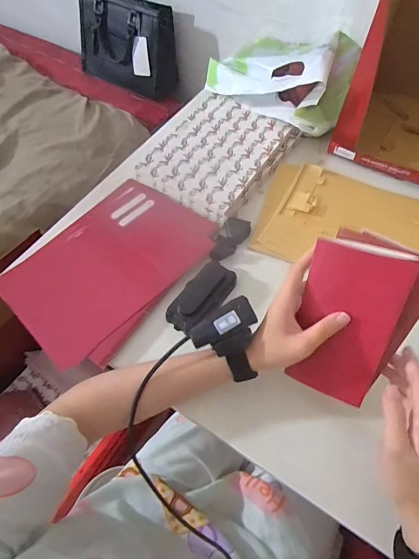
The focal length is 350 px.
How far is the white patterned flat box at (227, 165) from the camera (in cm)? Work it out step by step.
Endpoints: (160, 127), (261, 182)
Actual size ~ 19.8 cm
Size in the image = sqrt((261 - 160)**2 + (182 - 127)**2) = 115 px
Distance from the camera = focal length * actual size / size in the image = 350 * 19.8 / 115 = 60.3 cm
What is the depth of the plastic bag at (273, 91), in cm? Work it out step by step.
Endpoints: (205, 84), (350, 84)
Actual size ~ 26.2 cm
Size in the image = 350 - 205 = 145 px
Distance from the camera = focal length * actual size / size in the image = 350 * 26.2 / 145 = 63.2 cm
